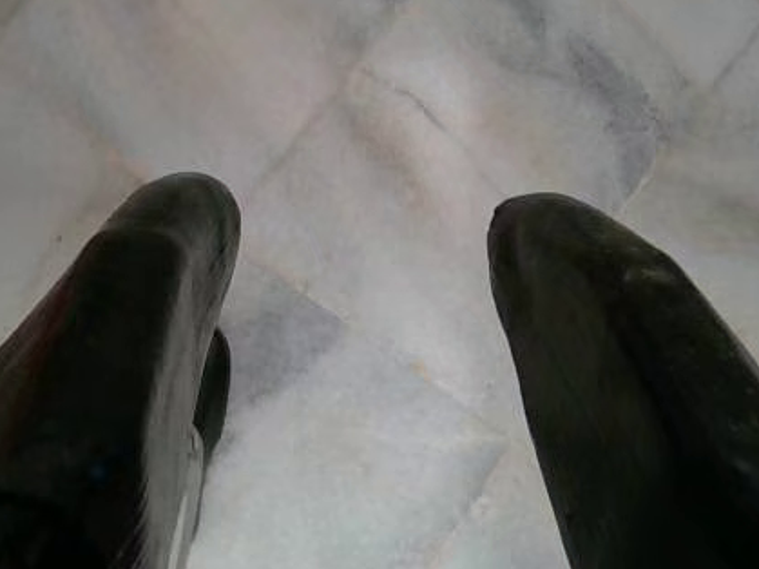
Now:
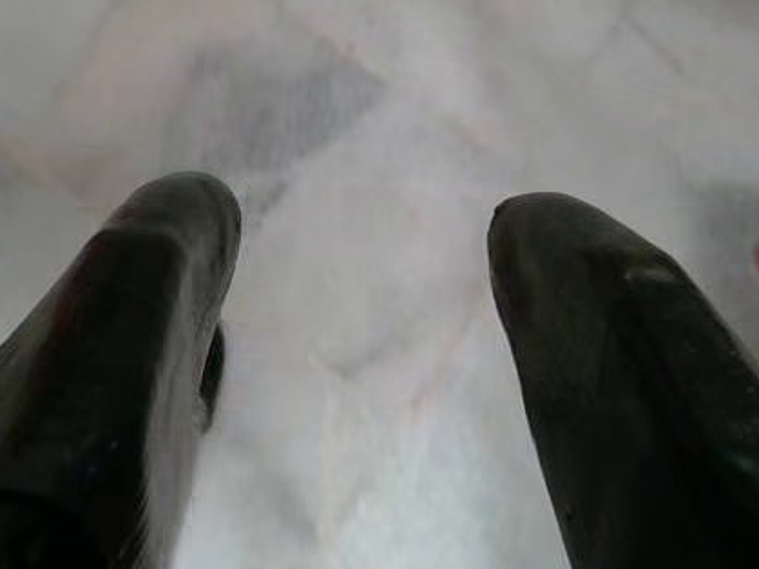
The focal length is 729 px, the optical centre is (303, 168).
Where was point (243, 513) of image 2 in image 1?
out of view
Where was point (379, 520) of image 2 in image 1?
out of view
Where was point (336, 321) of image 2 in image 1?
out of view
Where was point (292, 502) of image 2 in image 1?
out of view
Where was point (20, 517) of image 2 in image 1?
on the gripper
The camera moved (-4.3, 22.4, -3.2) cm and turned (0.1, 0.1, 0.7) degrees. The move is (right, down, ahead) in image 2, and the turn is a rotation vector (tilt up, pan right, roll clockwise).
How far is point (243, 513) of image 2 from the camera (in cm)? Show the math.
In image 1: out of view, so can't triangulate
Depth ≈ 63.6 cm
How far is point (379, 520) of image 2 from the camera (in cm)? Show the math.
In image 1: out of view, so can't triangulate
Depth ≈ 64.3 cm
